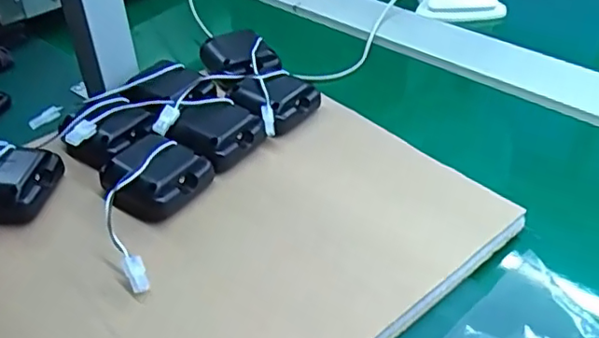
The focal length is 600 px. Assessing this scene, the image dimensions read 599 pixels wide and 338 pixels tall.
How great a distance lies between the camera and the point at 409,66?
0.811 metres

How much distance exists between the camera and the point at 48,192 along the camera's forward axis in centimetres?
46.1

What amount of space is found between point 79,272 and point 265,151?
17.7 centimetres

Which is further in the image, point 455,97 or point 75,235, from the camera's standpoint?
point 455,97

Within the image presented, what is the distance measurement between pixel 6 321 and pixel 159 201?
0.413ft

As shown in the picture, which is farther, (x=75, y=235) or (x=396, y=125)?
(x=396, y=125)

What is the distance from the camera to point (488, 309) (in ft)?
1.147

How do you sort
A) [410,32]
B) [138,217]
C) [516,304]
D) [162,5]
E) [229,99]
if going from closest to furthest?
[516,304]
[138,217]
[229,99]
[410,32]
[162,5]

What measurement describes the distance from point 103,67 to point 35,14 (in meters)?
0.200

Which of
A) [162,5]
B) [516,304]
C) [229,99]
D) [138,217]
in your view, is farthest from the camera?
[162,5]

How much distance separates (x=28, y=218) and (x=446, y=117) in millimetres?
586

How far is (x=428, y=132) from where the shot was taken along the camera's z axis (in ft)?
2.809

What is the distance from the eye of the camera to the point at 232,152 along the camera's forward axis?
0.489 m

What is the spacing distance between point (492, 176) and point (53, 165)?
0.635 meters

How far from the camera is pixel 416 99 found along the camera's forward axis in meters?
0.833

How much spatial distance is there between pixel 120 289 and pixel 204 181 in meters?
0.109

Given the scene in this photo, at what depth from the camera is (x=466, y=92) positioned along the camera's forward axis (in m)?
0.838

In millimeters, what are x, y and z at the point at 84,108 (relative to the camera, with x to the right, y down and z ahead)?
(-183, -51, 507)

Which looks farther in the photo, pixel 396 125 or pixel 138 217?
pixel 396 125

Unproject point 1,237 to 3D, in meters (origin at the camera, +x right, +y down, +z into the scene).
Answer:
(-0.217, 0.050, 0.436)

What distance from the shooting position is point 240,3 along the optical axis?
2.980 ft

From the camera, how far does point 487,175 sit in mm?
884

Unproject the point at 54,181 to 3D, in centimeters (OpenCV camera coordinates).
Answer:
(-19.2, 1.0, 46.8)
